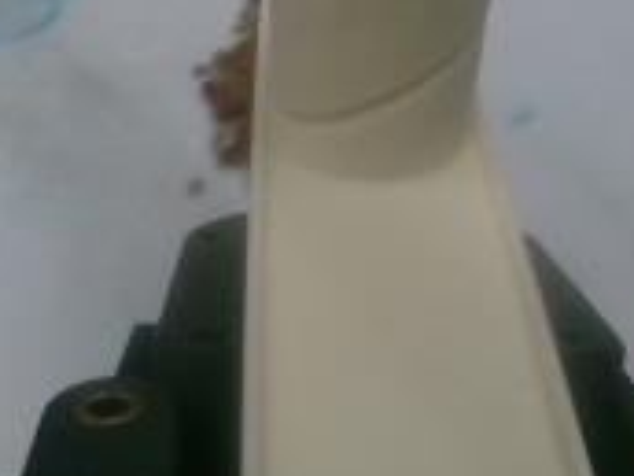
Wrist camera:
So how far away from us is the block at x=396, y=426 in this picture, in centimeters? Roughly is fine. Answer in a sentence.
The block at x=396, y=426 has a depth from the camera of 7 centimeters.
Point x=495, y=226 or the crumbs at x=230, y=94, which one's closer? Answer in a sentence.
When the crumbs at x=230, y=94 and point x=495, y=226 are compared by distance to the camera, the closer is point x=495, y=226.
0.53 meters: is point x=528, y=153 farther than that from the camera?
No
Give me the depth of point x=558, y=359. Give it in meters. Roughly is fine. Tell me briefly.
In camera coordinates, point x=558, y=359 has a depth of 0.08 meters.
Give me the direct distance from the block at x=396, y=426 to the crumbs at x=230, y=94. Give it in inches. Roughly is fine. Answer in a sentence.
Taking depth into account, the block at x=396, y=426 and the crumbs at x=230, y=94 are 9 inches apart.
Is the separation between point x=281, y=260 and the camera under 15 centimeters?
Yes
